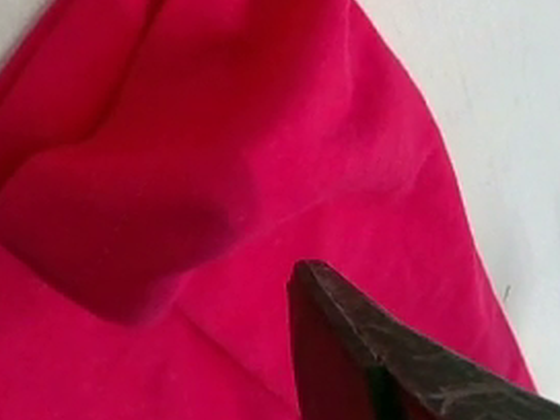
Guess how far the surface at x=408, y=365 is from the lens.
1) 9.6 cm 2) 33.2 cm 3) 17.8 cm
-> 1)
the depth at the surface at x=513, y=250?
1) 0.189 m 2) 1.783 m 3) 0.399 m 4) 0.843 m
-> 3)
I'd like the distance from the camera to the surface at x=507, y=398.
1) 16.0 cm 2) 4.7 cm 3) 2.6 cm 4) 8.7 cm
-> 4)
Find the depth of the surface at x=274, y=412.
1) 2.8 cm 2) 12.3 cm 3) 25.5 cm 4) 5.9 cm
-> 3)
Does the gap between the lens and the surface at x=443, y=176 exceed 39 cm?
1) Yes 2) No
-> 2)
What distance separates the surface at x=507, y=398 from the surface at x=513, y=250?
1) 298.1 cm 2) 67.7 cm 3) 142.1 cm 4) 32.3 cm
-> 4)
